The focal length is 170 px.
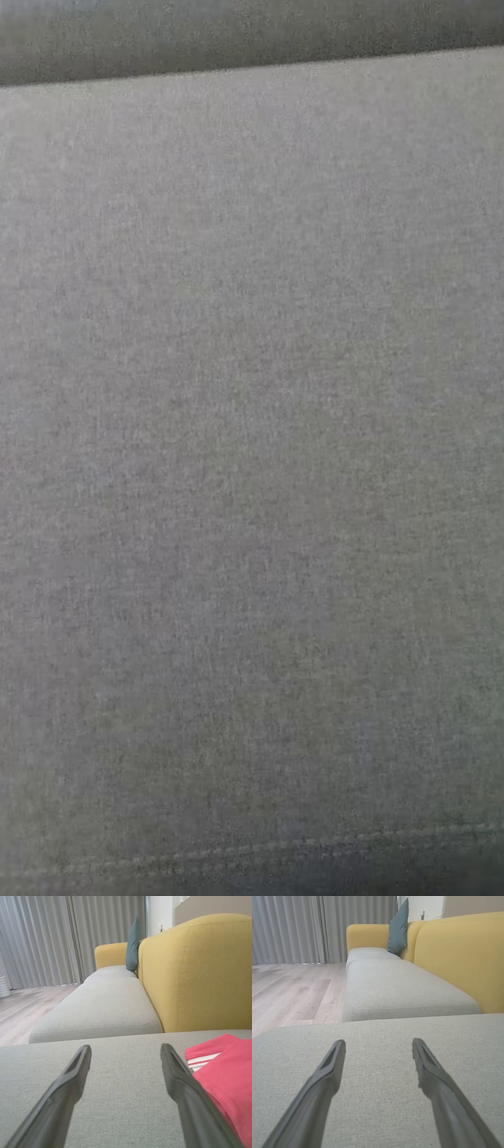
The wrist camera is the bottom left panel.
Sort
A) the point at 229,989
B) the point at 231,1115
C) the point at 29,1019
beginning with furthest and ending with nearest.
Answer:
1. the point at 29,1019
2. the point at 229,989
3. the point at 231,1115

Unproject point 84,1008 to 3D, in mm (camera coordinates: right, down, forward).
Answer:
(-195, -62, 807)

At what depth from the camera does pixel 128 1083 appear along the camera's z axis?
303mm

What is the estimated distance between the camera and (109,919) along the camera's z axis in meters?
3.408

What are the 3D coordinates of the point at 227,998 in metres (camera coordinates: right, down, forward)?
(0.327, -0.075, 0.566)

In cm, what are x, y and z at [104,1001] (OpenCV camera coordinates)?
(-10.8, -10.1, 88.7)

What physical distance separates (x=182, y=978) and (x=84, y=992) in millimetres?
726

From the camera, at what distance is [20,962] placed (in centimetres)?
365.5

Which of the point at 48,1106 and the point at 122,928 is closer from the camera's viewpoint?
the point at 48,1106

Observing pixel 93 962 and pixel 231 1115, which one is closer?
pixel 231 1115

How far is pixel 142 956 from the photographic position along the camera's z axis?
163.7 cm

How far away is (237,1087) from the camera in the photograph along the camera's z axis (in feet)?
0.655

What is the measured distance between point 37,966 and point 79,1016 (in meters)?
3.585

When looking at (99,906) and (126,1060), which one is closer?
(126,1060)

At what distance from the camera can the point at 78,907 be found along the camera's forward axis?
10.936 ft

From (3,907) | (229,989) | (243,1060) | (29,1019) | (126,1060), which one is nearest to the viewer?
(243,1060)

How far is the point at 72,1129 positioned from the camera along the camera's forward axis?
23.2 cm

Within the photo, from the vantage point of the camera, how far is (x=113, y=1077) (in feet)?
1.054

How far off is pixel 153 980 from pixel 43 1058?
0.717 m

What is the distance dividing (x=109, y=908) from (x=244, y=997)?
3.510 metres

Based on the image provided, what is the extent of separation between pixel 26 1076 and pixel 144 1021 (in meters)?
0.467

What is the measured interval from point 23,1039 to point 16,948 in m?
3.028

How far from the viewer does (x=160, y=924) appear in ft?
7.191
